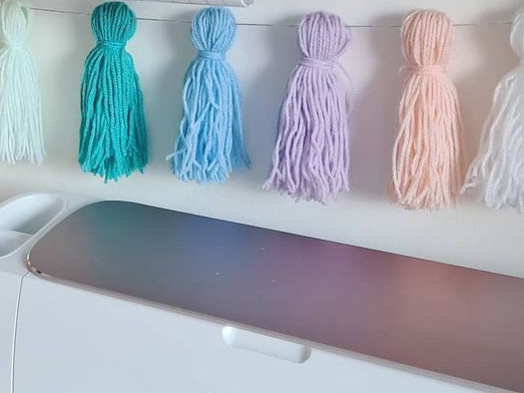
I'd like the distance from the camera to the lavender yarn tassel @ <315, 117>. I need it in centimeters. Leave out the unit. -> 109.8
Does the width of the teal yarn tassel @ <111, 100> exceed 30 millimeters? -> Yep
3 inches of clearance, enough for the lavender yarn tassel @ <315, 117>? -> Yep
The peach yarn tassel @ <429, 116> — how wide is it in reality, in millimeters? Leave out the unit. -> 45
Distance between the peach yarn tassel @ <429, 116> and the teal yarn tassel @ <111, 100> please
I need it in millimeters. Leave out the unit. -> 259
